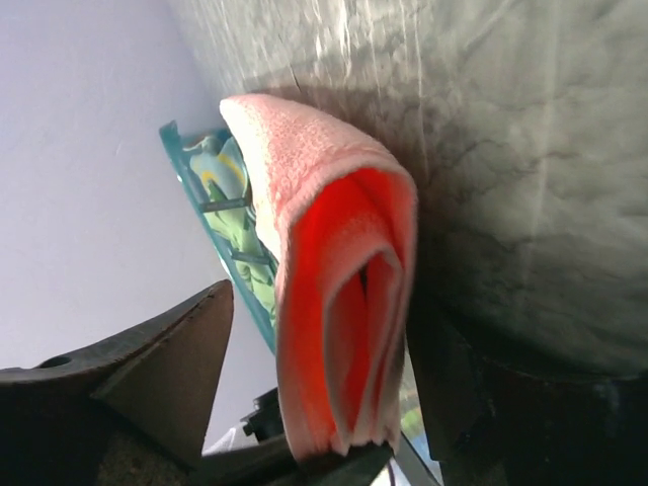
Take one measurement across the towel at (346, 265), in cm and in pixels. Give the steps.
True size ≈ 3.5 cm
Edges: (275, 280), (414, 252)
Size in the image = sqrt((414 - 275)^2 + (280 - 252)^2) = 142 px
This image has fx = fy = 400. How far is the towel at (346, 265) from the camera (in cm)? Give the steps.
Distance = focal length * true size / size in the image = 400 * 3.5 / 142 = 9.9 cm
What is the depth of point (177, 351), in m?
0.096
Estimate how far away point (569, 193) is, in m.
0.062
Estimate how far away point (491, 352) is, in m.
0.080
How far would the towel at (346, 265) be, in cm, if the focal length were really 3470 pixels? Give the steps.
Distance = focal length * true size / size in the image = 3470 * 3.5 / 142 = 85.5 cm
